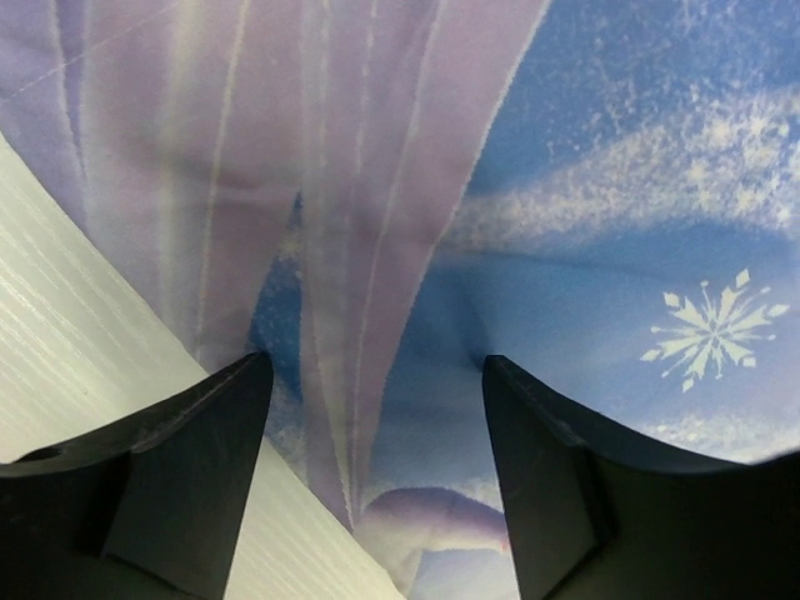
lateral correction for the cloth at [600, 225] - right
the cloth at [600, 225] forward separation from fingertips along the gripper's axis - 23 millimetres
